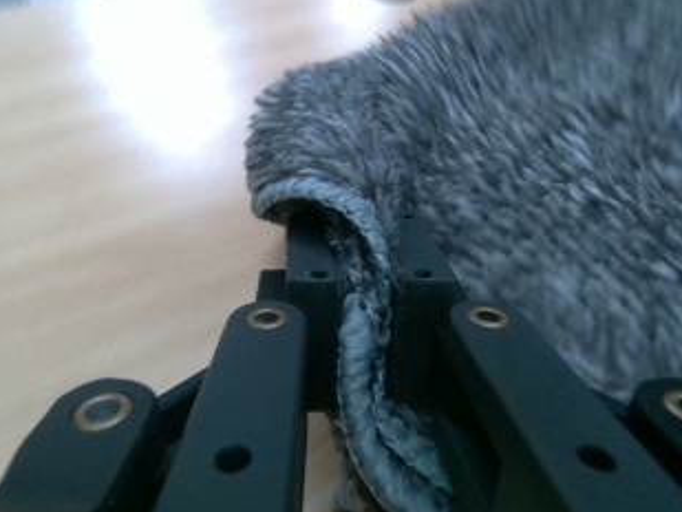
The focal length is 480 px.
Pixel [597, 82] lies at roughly 0.182 m from the camera.
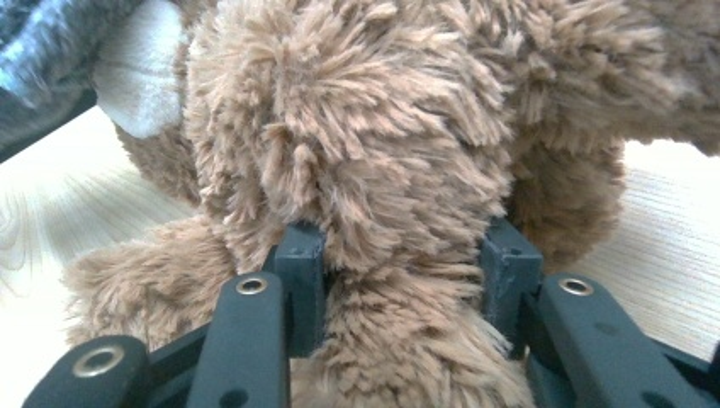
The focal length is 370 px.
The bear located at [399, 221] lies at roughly 0.078 m from the camera.
